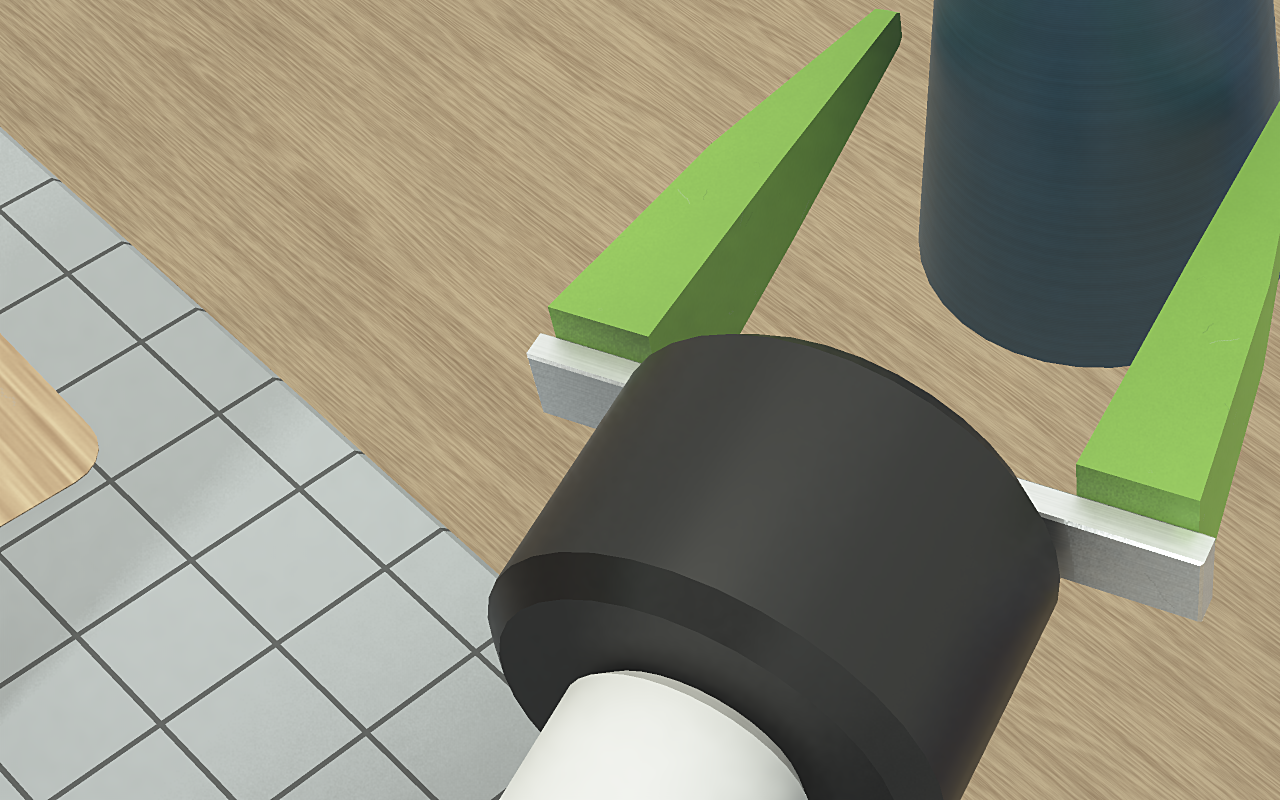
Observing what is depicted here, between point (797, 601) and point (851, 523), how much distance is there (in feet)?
0.052

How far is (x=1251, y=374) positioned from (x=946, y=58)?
0.090 meters

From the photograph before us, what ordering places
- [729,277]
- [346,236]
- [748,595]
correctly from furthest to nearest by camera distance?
1. [346,236]
2. [729,277]
3. [748,595]

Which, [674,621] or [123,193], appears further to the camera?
[123,193]

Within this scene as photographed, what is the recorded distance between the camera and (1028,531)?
355 mm

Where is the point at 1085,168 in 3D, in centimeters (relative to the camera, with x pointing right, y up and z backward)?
(8.2, 4.3, -42.8)

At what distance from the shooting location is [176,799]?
433 millimetres

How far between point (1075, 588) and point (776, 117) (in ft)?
3.040

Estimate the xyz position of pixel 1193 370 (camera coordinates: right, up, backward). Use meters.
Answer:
(0.089, 0.005, -0.373)

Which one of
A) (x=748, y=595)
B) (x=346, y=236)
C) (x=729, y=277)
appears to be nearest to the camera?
(x=748, y=595)

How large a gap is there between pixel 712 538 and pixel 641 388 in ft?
0.134

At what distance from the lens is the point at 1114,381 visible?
4.671ft

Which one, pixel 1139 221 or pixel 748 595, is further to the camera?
pixel 1139 221

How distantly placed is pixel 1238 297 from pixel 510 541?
3.150 feet

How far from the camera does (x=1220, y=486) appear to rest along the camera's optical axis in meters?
0.375

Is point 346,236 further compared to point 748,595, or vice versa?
point 346,236

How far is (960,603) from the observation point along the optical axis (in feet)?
1.121

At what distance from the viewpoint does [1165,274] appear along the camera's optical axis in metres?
0.446

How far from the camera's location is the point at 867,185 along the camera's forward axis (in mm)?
1530

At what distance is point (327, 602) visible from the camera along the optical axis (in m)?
0.464

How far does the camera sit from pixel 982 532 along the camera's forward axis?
1.138ft

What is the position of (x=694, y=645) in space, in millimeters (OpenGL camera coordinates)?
(8, -35, -332)

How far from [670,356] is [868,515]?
0.048m
